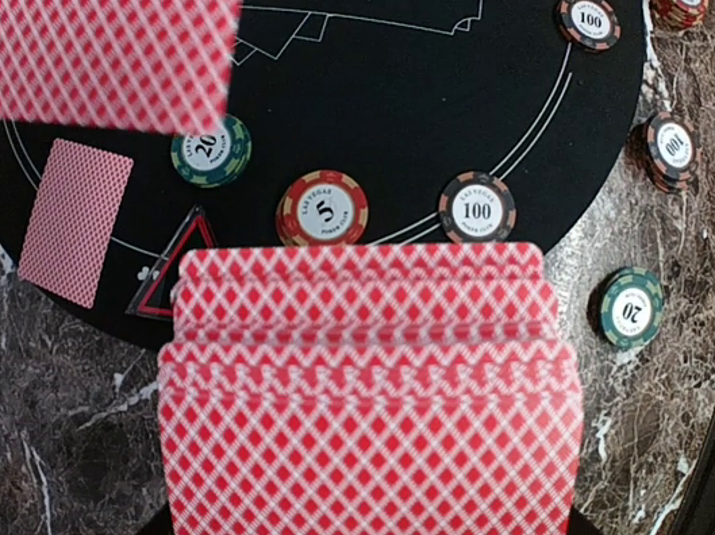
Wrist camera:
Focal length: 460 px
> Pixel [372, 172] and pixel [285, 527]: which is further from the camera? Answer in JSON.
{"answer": "pixel [372, 172]"}
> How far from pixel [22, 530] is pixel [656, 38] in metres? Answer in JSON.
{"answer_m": 0.547}
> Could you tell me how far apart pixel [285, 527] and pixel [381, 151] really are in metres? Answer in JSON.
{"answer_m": 0.195}
